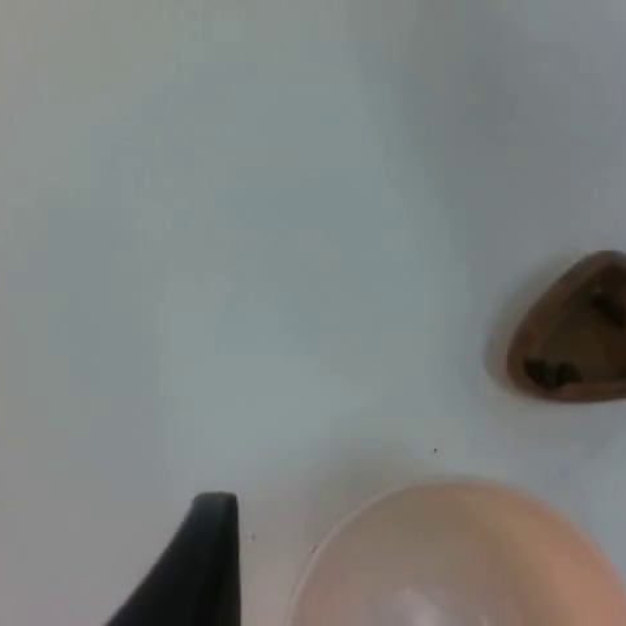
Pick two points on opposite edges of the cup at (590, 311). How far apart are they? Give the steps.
Physical size ≈ 7.4 cm
Opposite edges: (590, 254), (590, 402)
Apparent size = 402 − 254 = 148 px
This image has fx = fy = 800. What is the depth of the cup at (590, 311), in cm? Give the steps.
Depth = focal length × physical size ÷ apparent size = 800 × 7.4 ÷ 148 = 40.0 cm
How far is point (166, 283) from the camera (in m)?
0.384
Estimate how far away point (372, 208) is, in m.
0.418
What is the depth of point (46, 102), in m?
0.403
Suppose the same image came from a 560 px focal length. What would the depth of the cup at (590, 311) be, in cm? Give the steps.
Depth = focal length × physical size ÷ apparent size = 560 × 7.4 ÷ 148 = 28.0 cm
